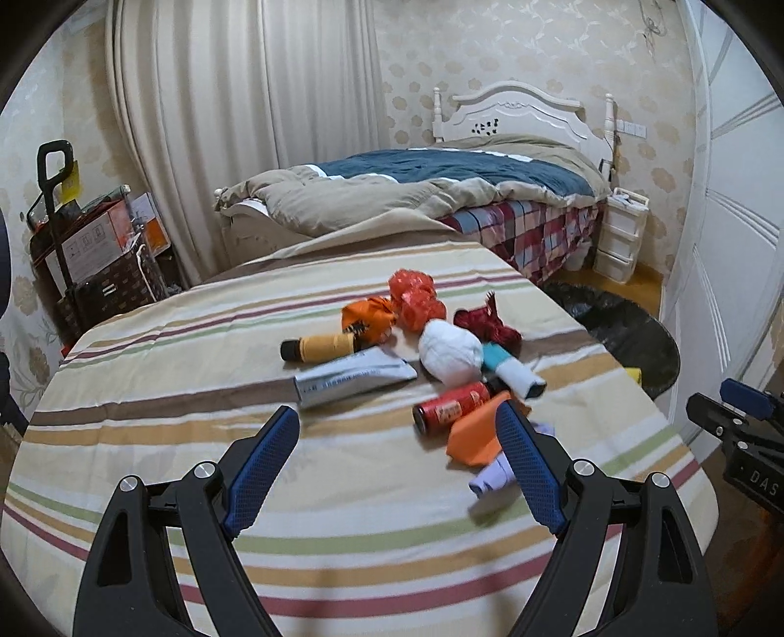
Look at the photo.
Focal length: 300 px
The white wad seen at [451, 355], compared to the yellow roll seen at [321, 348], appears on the right side in the image.
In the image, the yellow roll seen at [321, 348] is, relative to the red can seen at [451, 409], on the left.
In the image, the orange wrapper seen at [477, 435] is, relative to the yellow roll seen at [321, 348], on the right.
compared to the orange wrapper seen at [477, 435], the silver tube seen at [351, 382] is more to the left in this shot.
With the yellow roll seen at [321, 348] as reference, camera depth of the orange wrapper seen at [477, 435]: closer.
